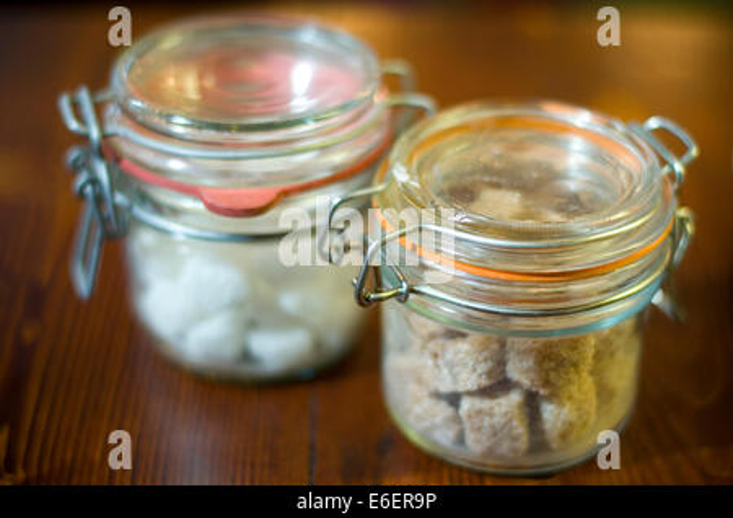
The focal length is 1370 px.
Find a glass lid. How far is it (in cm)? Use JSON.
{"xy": [533, 184], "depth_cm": 38.2}
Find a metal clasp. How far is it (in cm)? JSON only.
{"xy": [90, 189], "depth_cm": 41.5}
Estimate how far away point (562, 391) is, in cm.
36.8
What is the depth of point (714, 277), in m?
0.462
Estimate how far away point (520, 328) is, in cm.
36.0
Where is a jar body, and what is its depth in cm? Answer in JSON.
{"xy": [509, 390], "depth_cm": 36.7}
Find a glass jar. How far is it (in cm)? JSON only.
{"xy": [233, 186], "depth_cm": 38.9}
